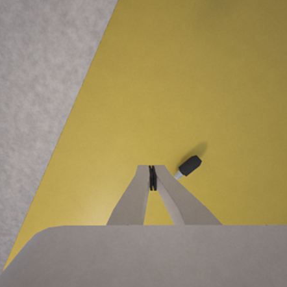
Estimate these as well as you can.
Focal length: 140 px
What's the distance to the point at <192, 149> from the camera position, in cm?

21.0 cm.

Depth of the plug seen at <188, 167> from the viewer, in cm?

It's about 20.1 cm away.

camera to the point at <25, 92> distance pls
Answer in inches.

Estimated at 41.4 in.

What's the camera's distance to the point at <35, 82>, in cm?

It's 102.9 cm away.

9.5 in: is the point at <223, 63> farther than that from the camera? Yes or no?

no

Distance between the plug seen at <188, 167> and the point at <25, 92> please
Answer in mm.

The distance is about 1395 mm.

